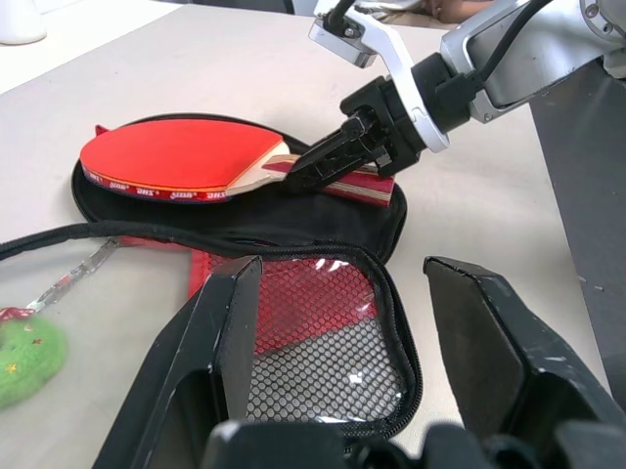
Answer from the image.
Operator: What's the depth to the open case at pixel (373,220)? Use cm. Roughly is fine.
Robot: 28 cm
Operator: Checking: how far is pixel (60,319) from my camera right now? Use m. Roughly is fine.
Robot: 0.22 m
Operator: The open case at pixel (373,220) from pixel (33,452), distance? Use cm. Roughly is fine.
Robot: 23 cm
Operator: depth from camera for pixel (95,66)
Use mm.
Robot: 478 mm
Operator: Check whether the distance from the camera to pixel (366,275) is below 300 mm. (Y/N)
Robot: Y
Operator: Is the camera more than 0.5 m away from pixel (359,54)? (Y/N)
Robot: N
